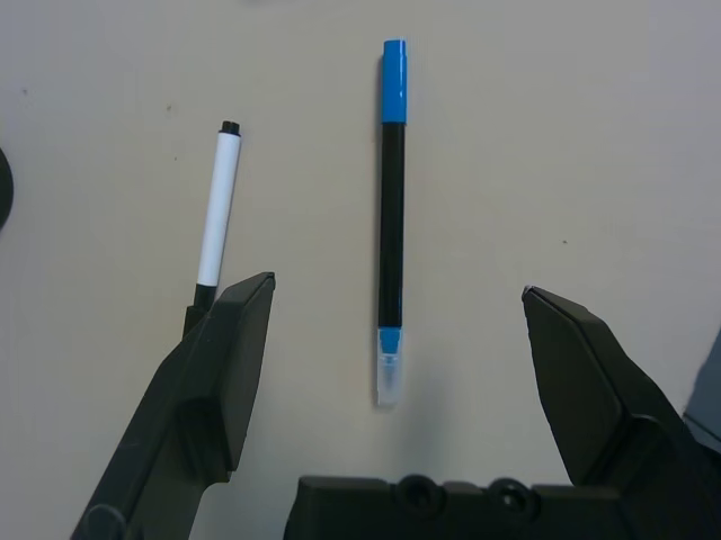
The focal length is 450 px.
Taking depth into account, the surface at (424, 233) and the surface at (503, 36) are 0.09m apart.
The estimated depth of the surface at (314, 244) from the camera is 0.21m.
The surface at (656, 327) and the surface at (314, 244) sit about 0.15m from each other.
The vector from the surface at (385, 266) to the surface at (562, 55) has a length of 0.12m.
Along the camera's viewing axis, the surface at (385, 266) is 0.19m out.
